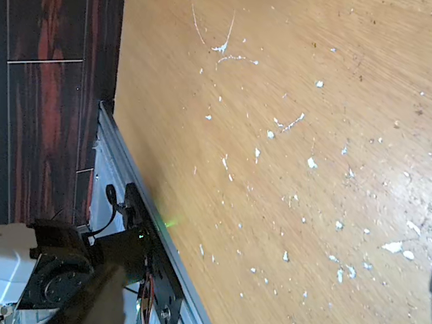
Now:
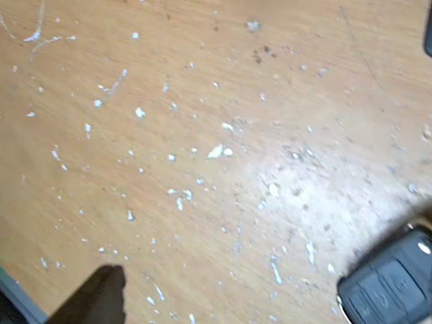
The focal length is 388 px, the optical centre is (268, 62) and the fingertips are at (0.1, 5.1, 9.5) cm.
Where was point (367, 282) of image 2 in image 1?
out of view
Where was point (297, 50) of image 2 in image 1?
out of view
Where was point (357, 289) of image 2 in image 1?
out of view
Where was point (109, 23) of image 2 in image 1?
[294, 62]
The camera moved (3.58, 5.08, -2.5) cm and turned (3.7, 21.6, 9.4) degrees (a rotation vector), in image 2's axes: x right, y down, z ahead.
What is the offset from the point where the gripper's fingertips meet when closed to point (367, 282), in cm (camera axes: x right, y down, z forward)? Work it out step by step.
Match in image 1: out of view, so can't triangulate
Estimated depth ≈ 18.6 cm
Right of the camera ≈ 4.8 cm
Down from the camera ≈ 9.9 cm
From the fingertips = (right, down, depth) − fingertips = (4.8, 9.9, 18.6) − (0.1, 5.1, 9.5) = (4.7, 4.8, 9.1) cm
Is that point where the fingertips would close? no
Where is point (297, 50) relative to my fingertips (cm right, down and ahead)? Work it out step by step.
Match in image 1: out of view, so can't triangulate
Estimated depth ≈ 21.3 cm
Right of the camera = (x − centre x) × depth ÷ focal length = (297 − 268) × 21.3 ÷ 388 = 1.6 cm
Down from the camera = (y − centre y) × depth ÷ focal length = (50 − 62) × 21.3 ÷ 388 = -0.7 cm
From the fingertips = (right, down, depth) − fingertips = (1.6, -0.7, 21.3) − (0.1, 5.1, 9.5) = (1.5, -5.8, 11.8) cm
Is that point where the fingertips would close? no
